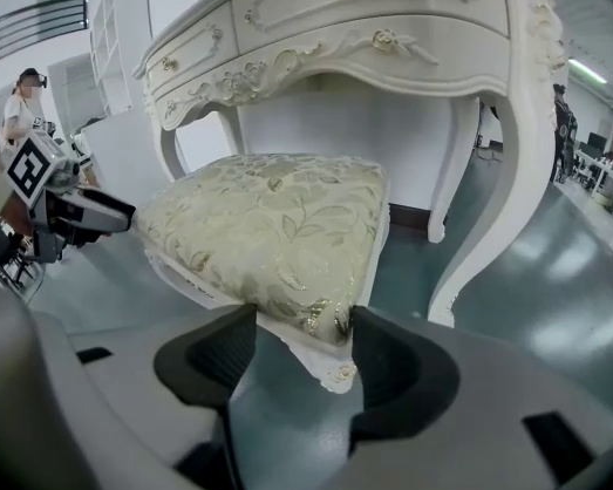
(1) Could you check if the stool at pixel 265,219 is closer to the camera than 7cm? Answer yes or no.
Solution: no
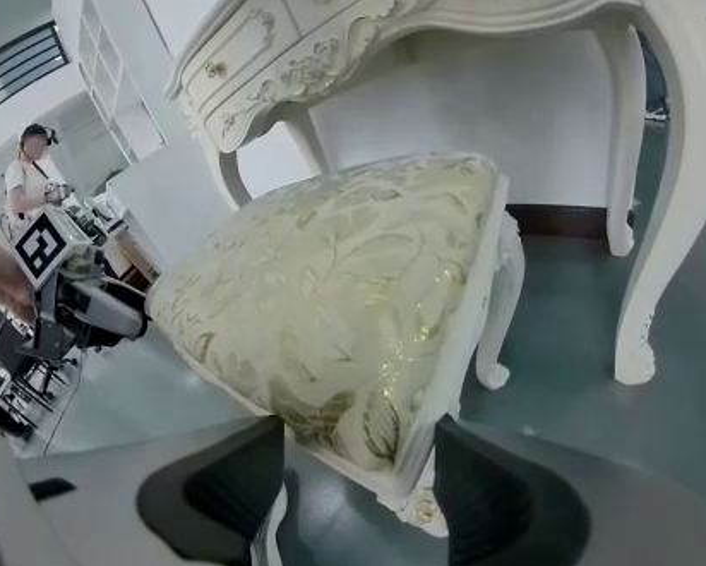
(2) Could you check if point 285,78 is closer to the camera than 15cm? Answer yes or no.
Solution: no
